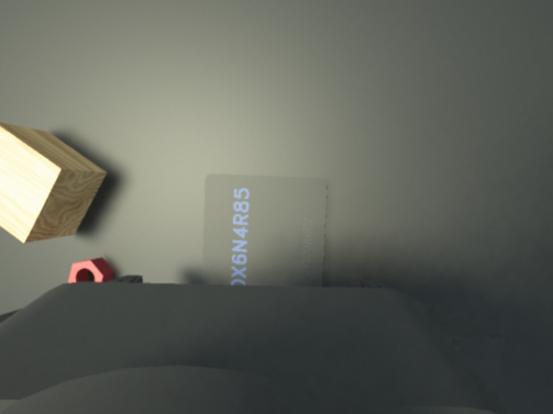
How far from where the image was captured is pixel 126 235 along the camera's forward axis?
17.3cm

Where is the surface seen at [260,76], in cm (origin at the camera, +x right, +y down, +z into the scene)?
(-0.7, -5.5, 15.7)

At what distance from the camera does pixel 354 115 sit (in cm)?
15.0

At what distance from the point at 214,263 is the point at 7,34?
5.82 inches

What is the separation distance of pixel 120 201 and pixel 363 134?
4.49 inches

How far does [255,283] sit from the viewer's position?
16.0 cm

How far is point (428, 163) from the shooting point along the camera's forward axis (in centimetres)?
14.5

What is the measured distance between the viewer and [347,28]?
0.488ft

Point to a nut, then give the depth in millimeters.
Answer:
(96, 266), 168 millimeters

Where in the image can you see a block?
(31, 182)

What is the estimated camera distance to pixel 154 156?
169 millimetres

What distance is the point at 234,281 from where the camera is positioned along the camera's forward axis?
16.2cm

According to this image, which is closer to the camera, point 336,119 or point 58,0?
point 336,119

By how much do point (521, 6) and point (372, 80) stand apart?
0.192ft

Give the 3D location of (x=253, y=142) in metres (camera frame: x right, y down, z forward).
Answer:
(-0.010, -0.028, 0.159)

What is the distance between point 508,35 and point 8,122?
0.22 metres

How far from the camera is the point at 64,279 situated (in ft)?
0.59
